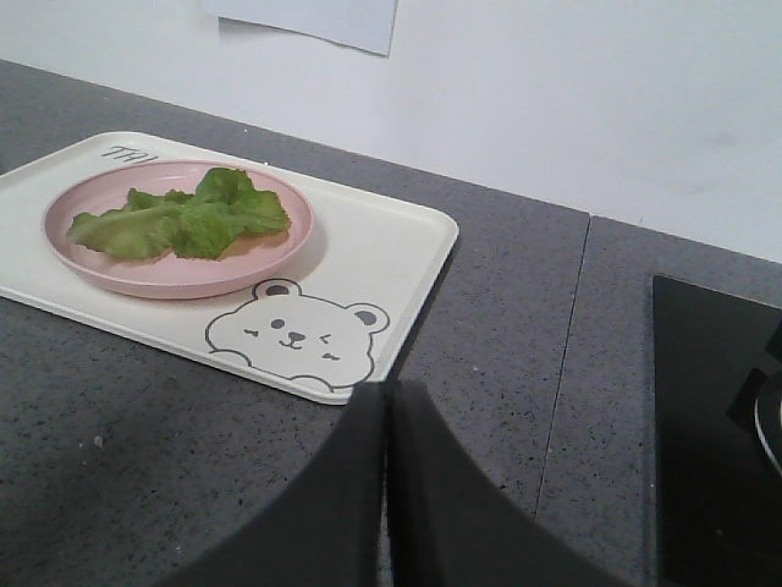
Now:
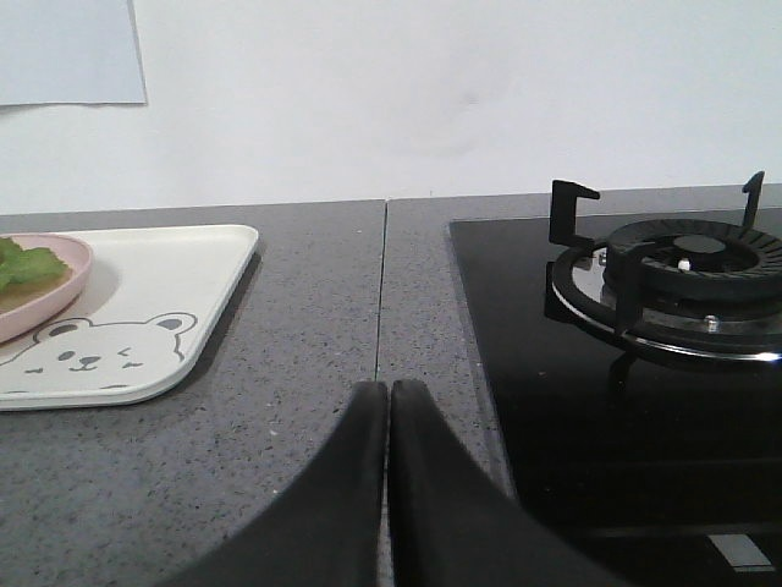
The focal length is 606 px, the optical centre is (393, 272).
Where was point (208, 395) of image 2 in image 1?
hidden
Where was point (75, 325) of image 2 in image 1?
[287, 289]
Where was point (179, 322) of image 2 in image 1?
[374, 318]
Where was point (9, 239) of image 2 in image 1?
[244, 172]
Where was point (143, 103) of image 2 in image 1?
[385, 55]
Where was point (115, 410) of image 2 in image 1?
[311, 404]
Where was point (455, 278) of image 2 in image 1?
[646, 354]
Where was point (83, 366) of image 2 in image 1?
[291, 342]
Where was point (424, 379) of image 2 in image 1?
[593, 482]
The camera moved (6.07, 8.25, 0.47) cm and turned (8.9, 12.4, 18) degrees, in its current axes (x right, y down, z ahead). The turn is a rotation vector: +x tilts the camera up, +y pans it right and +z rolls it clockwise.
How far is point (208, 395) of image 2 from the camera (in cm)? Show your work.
Same point in image 1: hidden, so can't triangulate
Estimated depth: about 33.7 cm
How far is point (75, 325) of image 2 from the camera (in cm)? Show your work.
Same point in image 1: (287, 289)
Lens distortion: small
With the camera's turn undone = (287, 289) rotated by (-8.9, -12.4, -18) degrees = (169, 444)
Parallax in y = 444 - 325 = 119 px
Pixels from centre = 444 - 272 = 172 px
Depth = (focal length * move down - pixels from centre * move ahead) / parallax = (606 * 8.25 - 172 * 0.47) / 119 = (4999.5 - 80.84) / 119 = 4918.66 / 119 = 41.3 cm
